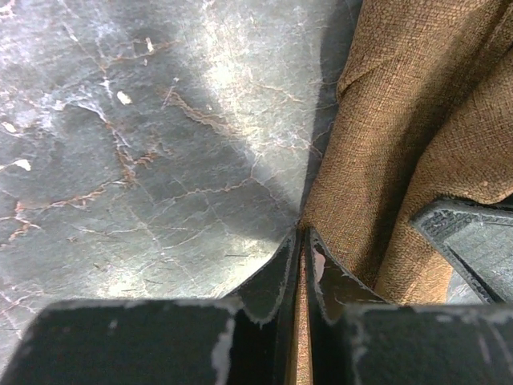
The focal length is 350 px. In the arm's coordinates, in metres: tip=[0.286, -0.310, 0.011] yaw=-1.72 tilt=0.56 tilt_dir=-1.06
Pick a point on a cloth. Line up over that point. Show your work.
Cloth: pixel (490, 84)
Spot straight below the gripper: (298, 233)
Gap right in the picture ≈ 0.055 m
Gap up in the picture ≈ 0.065 m
Picture right, in the arm's axes = (cos(yaw), sin(yaw)) = (cos(-1.72), sin(-1.72)) = (-0.149, -0.989)
Picture up, in the arm's axes = (-sin(yaw), cos(yaw)) = (0.989, -0.149)
Move = gap right × picture right + gap up × picture up = 0.055 × (-0.149, -0.989) + 0.065 × (0.989, -0.149) = (0.056, -0.064) m
Target = tip + move = (0.286, -0.310) + (0.056, -0.064) = (0.342, -0.374) m
Distance to move = √(0.056² + (-0.064)²) = 0.085 m
Lined up before moving (within 0.02 m)? 0.085 ≥ 0.02, so no
